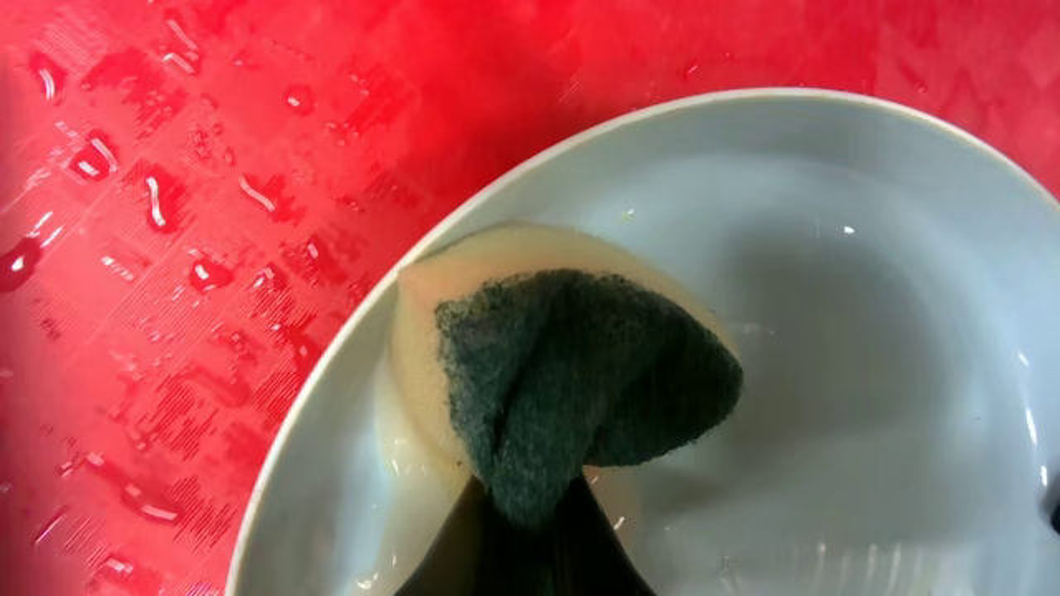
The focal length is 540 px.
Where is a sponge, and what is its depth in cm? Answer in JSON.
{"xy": [509, 370], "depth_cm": 8.3}
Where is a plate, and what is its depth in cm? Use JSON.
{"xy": [855, 230], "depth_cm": 10.8}
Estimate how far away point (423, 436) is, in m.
0.09
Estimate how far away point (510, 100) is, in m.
0.10
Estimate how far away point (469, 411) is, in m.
0.09
